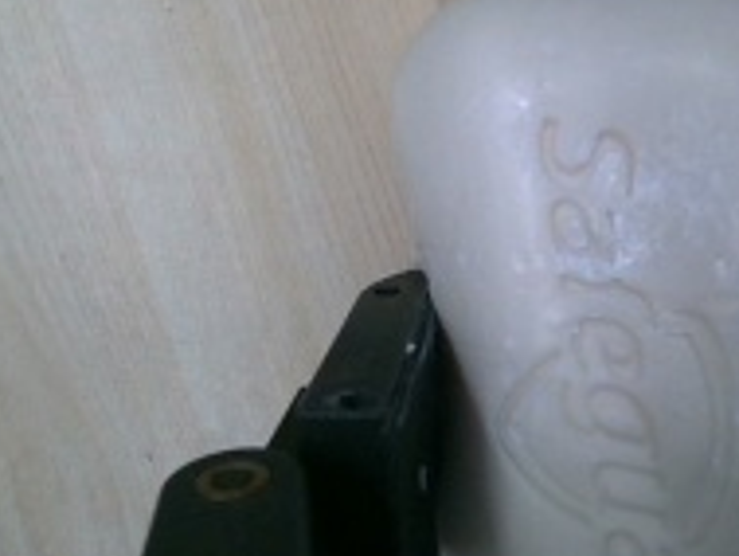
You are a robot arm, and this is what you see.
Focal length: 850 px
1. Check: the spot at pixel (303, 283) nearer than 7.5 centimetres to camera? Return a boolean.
False
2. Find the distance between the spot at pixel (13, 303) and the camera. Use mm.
Looks like 192 millimetres.
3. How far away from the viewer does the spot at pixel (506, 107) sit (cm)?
7.1 centimetres, roughly.
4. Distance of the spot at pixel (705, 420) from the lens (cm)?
Roughly 6.7 centimetres.
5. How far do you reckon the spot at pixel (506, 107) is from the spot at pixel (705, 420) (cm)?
Best guess: 3.1 centimetres.
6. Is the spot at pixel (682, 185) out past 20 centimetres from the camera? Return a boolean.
False
